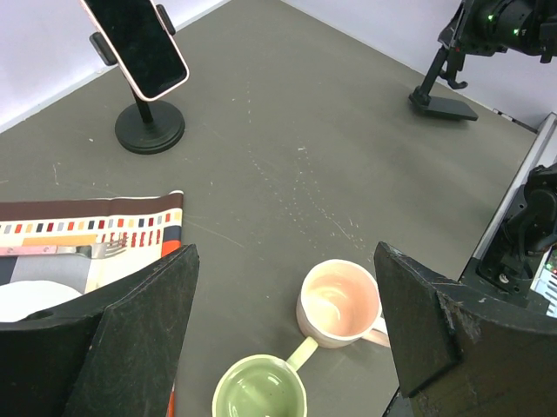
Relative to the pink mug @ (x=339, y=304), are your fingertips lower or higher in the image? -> higher
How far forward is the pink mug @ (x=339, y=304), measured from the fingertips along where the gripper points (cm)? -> 10.9 centimeters
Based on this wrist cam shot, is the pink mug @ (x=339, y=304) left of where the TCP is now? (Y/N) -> N
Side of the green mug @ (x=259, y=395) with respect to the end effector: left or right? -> left
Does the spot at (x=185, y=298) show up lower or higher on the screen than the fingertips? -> lower
